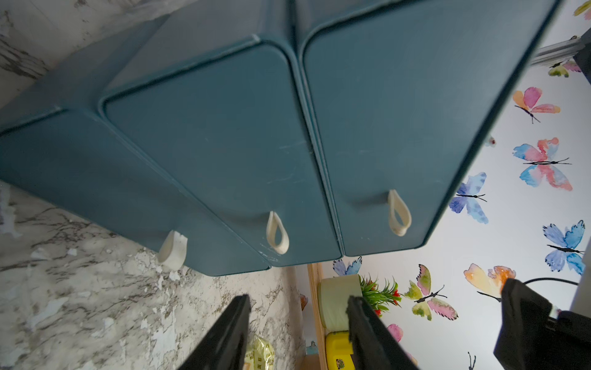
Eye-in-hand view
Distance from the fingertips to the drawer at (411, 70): 9.7 cm.
